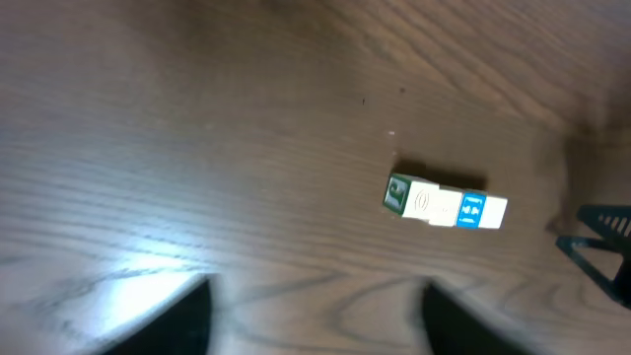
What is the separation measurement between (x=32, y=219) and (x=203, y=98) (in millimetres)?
119

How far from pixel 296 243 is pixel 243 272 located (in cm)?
4.6

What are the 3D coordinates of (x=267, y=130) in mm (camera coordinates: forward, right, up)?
(225, -35, 34)

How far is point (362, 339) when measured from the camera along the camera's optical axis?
0.308 meters

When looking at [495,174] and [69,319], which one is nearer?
[69,319]

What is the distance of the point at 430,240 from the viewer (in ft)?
1.034

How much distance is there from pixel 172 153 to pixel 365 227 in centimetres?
16.4

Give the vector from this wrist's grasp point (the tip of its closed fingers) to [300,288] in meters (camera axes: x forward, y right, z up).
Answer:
(0.170, -0.014, -0.057)

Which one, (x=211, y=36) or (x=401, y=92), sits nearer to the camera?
(x=211, y=36)

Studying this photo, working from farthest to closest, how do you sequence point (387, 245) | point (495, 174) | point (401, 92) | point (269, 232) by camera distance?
point (495, 174), point (387, 245), point (401, 92), point (269, 232)

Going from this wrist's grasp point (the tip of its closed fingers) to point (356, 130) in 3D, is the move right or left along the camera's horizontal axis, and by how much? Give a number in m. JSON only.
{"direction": "right", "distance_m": 0.032}

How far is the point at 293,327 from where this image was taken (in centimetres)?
27.2

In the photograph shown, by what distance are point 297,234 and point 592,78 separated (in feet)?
1.263

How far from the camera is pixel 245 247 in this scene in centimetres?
23.7

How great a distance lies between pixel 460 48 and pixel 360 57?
103mm

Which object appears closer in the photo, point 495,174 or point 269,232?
point 269,232

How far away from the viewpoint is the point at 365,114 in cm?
25.4

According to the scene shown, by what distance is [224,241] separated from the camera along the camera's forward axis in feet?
0.753

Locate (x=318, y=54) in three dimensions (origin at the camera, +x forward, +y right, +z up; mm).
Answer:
(228, 1, 88)

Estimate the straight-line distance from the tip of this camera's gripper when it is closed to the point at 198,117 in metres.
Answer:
0.151

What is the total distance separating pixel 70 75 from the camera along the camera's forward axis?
0.569 feet

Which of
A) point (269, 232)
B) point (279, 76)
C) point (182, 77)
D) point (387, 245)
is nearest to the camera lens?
point (182, 77)

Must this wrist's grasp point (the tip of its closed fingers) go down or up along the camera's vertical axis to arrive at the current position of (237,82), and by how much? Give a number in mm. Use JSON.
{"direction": "up", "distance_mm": 97}

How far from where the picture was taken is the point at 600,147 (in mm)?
405

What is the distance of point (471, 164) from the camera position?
316mm

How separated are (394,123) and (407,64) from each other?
0.048 m

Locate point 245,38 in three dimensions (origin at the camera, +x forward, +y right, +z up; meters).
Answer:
(0.206, -0.047, 0.090)
